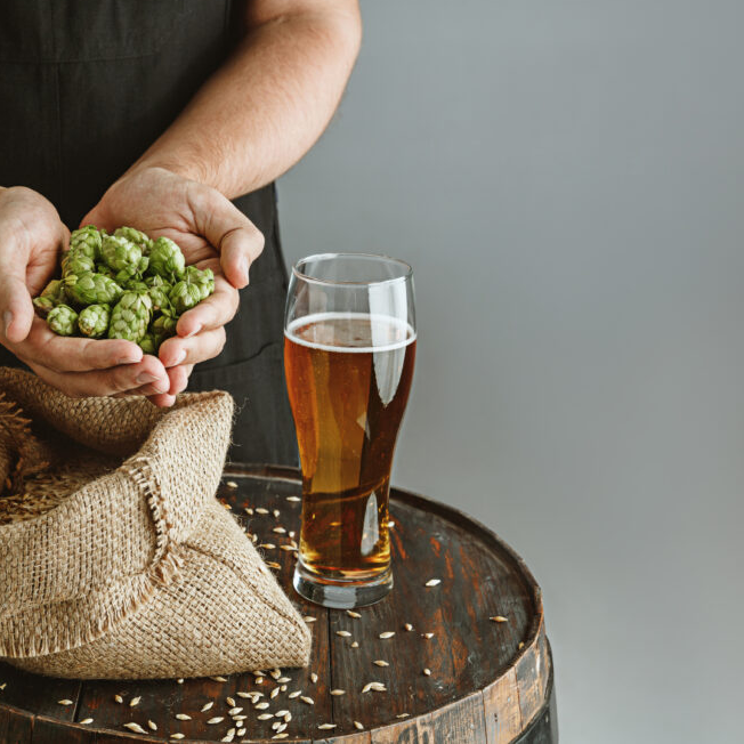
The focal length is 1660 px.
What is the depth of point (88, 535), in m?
0.947
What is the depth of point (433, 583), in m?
1.053
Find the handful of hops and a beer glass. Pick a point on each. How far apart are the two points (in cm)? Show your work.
Handful of hops: at (121, 289), depth: about 104.9 cm
Beer glass: at (347, 415), depth: about 101.9 cm
Gap across the image: about 16.1 cm
Depth gap = 104.9 - 101.9 = 3.0 cm
Straight-line distance = sqrt(gap across the image^2 + depth gap^2) = sqrt(16.1^2 + 3.0^2) = 16.4 cm
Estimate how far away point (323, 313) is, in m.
1.005
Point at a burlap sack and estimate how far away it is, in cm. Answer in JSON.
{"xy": [90, 533], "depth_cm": 94.7}
